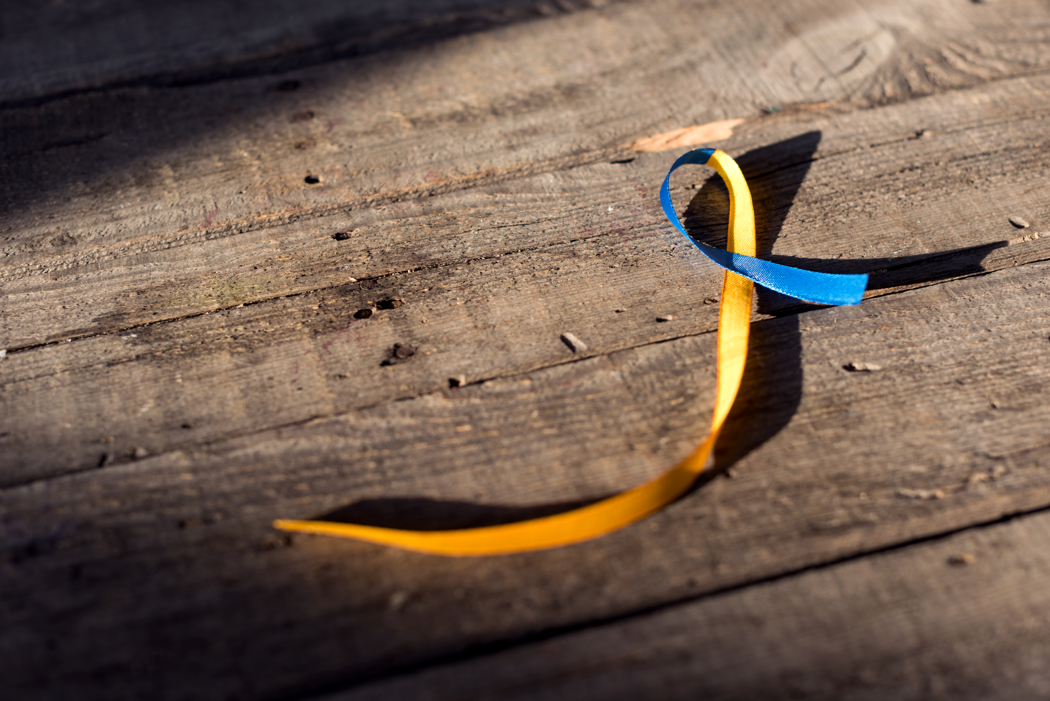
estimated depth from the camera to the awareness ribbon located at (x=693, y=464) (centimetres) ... 19.9
